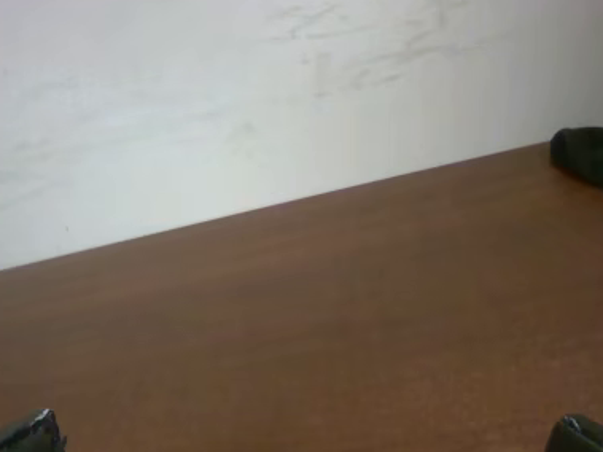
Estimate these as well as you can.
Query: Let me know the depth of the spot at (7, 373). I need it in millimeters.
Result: 460 millimeters.
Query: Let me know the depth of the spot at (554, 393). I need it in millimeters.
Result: 292 millimeters.
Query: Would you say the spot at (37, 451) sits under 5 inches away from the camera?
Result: Yep.
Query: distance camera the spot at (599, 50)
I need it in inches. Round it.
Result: 22 inches.
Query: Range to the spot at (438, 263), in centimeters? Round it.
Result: 44 centimeters.
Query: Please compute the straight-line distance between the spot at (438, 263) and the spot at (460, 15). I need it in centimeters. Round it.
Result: 28 centimeters.
